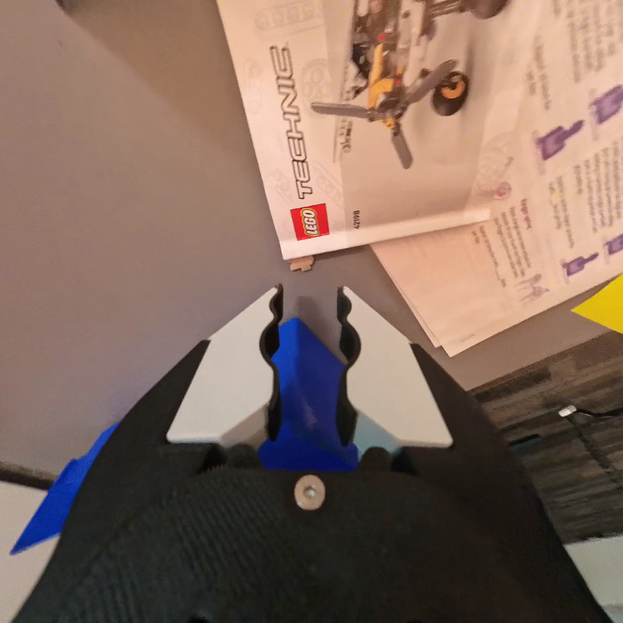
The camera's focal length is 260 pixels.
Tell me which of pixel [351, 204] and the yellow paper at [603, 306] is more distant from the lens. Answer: The yellow paper at [603, 306].
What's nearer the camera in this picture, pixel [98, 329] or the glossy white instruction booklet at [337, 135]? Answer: The glossy white instruction booklet at [337, 135].
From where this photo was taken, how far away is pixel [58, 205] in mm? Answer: 147 millimetres.
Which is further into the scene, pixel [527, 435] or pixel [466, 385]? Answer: Pixel [527, 435].
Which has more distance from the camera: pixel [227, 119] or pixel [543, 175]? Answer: Pixel [543, 175].
